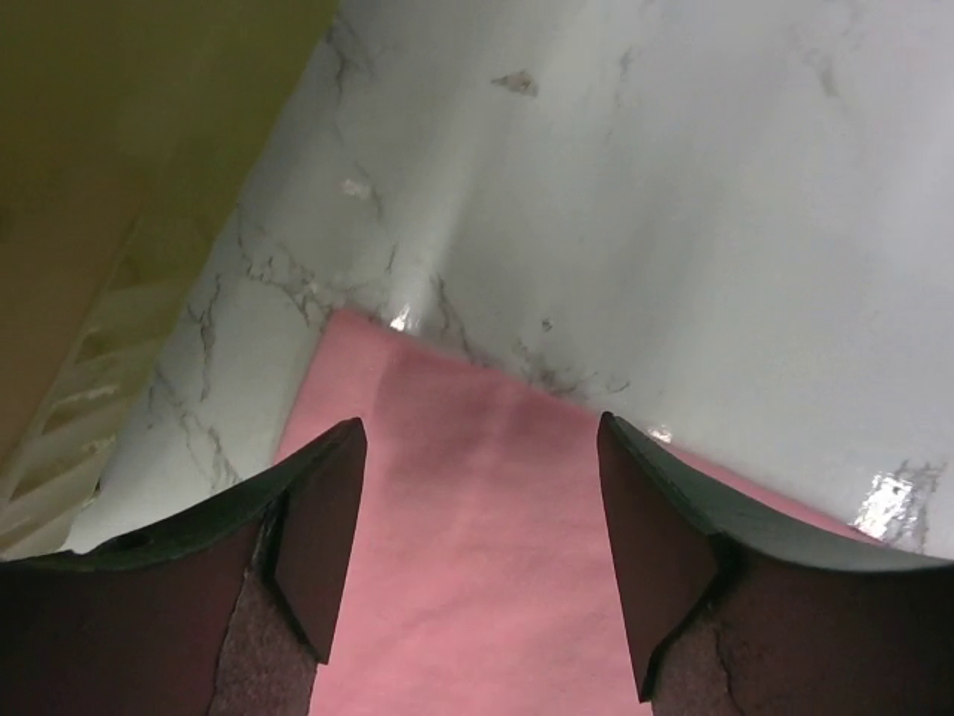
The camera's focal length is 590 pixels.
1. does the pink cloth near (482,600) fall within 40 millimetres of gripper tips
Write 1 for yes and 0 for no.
0
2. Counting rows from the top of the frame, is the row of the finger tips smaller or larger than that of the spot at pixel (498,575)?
smaller
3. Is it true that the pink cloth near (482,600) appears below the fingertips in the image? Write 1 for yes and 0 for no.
1
